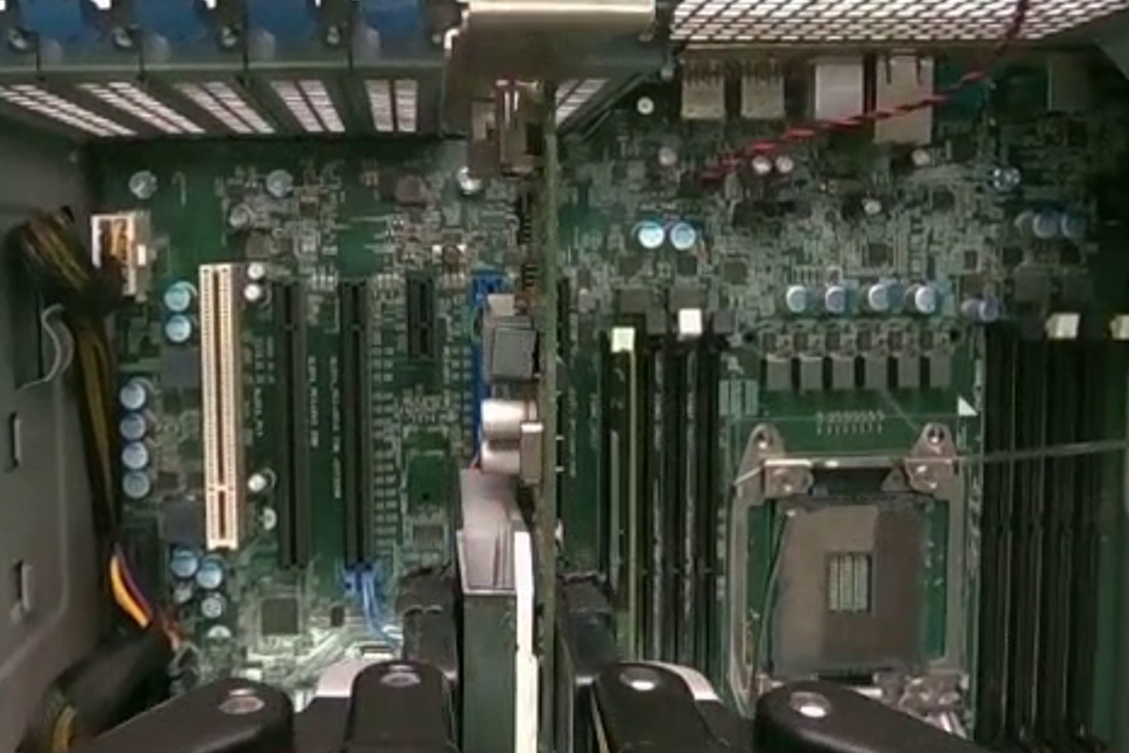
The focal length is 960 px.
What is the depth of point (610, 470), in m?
0.299
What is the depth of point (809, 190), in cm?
29.8
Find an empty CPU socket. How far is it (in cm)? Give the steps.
Location: (855, 572)
Endpoints: (777, 588), (923, 592)
Size in pixels = sqrt((923 - 777)^2 + (592 - 588)^2) = 146 px
True size ≈ 4.7 cm
Distance = focal length * true size / size in pixels = 960 * 4.7 / 146 = 30.9 cm
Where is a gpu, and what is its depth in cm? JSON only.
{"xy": [503, 562], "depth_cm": 14.0}
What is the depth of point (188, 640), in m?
0.300
